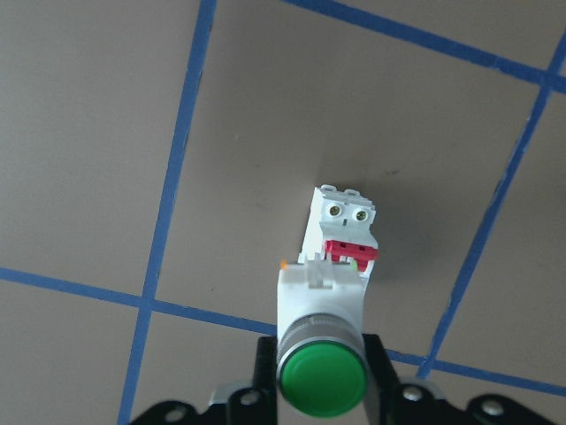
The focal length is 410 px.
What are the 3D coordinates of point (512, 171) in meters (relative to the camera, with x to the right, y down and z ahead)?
(0.166, -0.029, 0.302)

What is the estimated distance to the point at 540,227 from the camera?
316 mm

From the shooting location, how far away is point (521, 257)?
32.2 centimetres

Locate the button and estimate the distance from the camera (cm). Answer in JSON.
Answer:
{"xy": [323, 373], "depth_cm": 12.4}

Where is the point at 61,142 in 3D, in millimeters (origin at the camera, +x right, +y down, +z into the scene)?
(-156, -46, 280)

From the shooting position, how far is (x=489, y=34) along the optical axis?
274mm

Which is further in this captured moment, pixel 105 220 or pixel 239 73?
pixel 105 220

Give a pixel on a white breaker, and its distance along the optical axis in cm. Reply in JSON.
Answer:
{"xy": [345, 226], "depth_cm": 26.3}

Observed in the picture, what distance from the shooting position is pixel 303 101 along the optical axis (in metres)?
0.280

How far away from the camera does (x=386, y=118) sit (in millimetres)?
286

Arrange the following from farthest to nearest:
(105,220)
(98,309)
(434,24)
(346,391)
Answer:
(98,309) > (105,220) > (434,24) > (346,391)

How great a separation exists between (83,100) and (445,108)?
24.7cm

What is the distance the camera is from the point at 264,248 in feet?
1.017

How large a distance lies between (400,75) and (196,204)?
0.168 m

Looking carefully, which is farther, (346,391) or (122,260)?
(122,260)

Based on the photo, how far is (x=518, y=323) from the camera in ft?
1.115

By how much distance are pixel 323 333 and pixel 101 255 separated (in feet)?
0.765

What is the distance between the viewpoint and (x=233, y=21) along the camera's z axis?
0.264m
